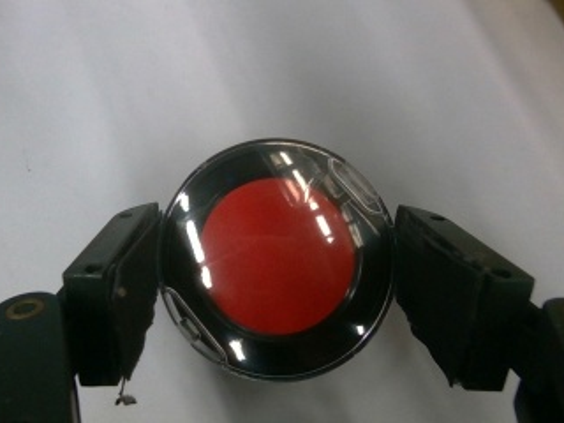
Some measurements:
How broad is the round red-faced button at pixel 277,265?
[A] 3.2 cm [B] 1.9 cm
A

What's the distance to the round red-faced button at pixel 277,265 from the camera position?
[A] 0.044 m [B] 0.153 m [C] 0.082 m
C

